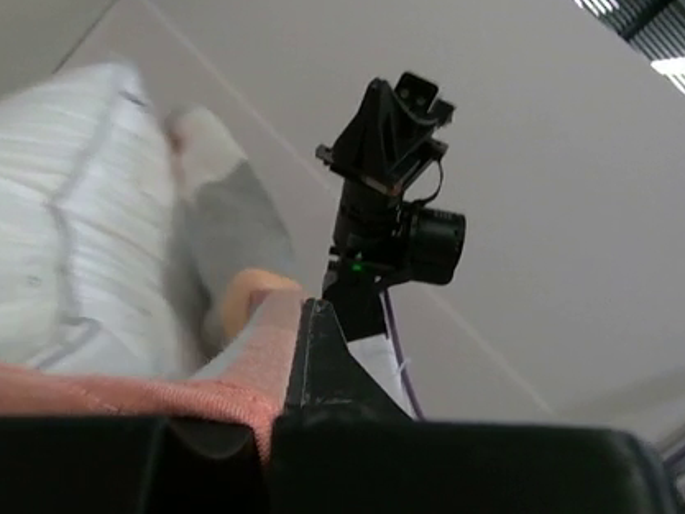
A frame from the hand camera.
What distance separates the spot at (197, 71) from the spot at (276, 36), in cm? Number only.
12.4
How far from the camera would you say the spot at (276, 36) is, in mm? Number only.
883
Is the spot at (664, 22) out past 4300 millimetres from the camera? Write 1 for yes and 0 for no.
0
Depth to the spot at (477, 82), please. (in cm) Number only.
88.1
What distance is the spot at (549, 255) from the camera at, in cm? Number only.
93.5
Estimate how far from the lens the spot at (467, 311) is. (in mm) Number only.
964
